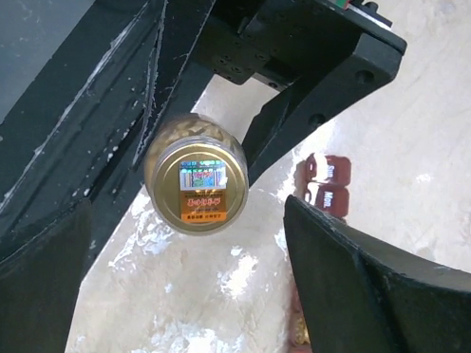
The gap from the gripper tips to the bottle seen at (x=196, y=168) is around 1.5 centimetres.
